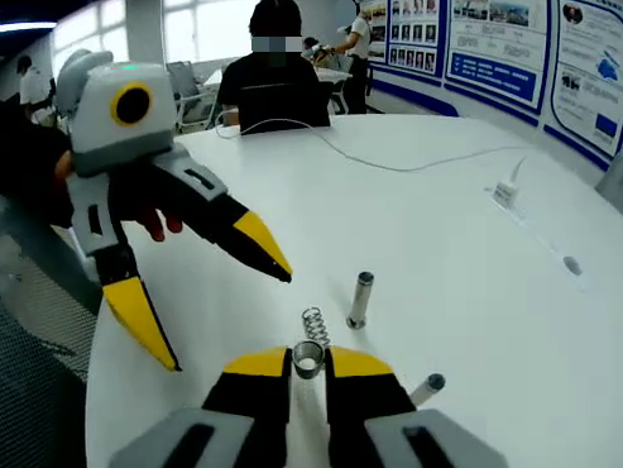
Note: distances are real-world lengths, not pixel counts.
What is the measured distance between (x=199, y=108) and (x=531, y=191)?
8.160 feet

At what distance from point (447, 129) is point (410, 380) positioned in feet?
2.467

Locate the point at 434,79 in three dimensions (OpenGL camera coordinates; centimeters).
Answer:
(140.1, 173.9, -241.4)

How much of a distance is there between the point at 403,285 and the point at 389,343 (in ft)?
0.221

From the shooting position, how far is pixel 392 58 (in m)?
2.985

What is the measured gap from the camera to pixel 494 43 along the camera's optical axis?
145.1 cm

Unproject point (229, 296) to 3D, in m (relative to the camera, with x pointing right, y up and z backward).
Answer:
(-0.076, -0.059, -0.236)

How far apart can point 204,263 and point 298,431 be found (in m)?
0.192

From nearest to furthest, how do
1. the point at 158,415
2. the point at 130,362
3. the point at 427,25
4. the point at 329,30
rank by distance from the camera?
the point at 158,415 → the point at 130,362 → the point at 427,25 → the point at 329,30

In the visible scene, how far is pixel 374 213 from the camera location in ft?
1.122

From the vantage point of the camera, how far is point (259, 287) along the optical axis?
0.246m

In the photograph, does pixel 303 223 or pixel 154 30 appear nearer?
pixel 303 223

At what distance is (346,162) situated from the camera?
46.3 centimetres

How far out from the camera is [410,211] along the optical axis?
0.344m

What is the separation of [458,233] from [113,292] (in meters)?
0.352

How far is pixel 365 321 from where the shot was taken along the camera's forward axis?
0.216 metres

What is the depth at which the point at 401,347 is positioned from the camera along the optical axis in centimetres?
19.5

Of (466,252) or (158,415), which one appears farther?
(466,252)

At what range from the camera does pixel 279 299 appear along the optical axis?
0.236m

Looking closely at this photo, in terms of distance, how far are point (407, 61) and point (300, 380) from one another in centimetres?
364.8

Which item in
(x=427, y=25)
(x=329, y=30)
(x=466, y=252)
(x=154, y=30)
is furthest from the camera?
(x=329, y=30)

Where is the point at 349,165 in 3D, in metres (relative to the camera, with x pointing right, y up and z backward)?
(0.067, 0.121, -0.456)
